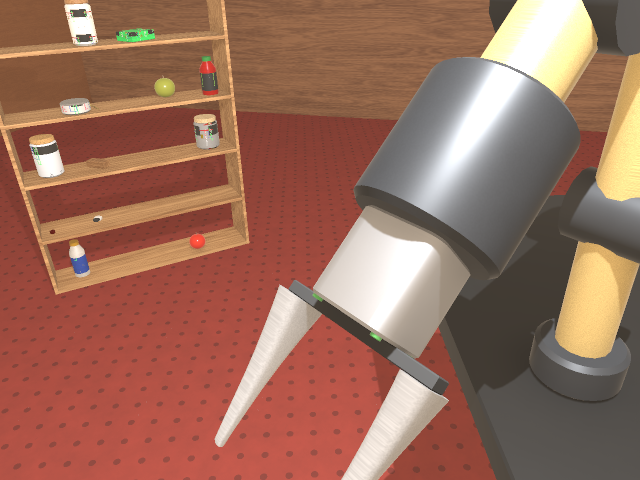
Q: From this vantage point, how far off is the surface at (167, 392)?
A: 4.4 feet
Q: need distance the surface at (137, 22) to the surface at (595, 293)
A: 13.5 feet
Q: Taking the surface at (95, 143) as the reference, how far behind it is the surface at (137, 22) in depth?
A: 1.7 feet
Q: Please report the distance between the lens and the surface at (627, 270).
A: 1.2 feet
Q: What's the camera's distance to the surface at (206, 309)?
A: 5.5 feet
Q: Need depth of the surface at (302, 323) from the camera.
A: 0.8 feet
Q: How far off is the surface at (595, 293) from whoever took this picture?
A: 1.2 feet
